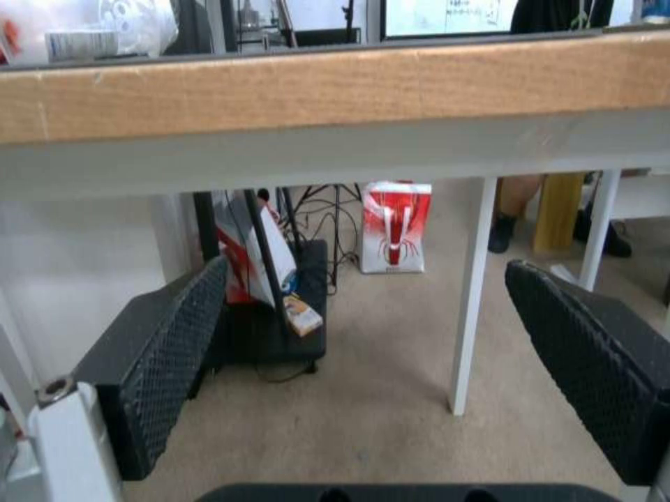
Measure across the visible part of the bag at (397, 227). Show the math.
Physical size ~ 27.2 cm
Edges: (362, 226), (424, 228)
Apparent size = sqrt((424 - 362)**2 + (228 - 226)**2) = 62 px
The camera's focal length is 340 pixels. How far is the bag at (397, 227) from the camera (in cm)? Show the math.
Distance = focal length * physical size / apparent size = 340 * 27.2 / 62 = 149.2 cm
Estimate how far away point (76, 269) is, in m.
0.900
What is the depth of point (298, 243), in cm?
151.9
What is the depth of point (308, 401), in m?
1.025
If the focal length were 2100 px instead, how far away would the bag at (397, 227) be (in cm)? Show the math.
Distance = focal length * physical size / apparent size = 2100 * 27.2 / 62 = 921.3 cm
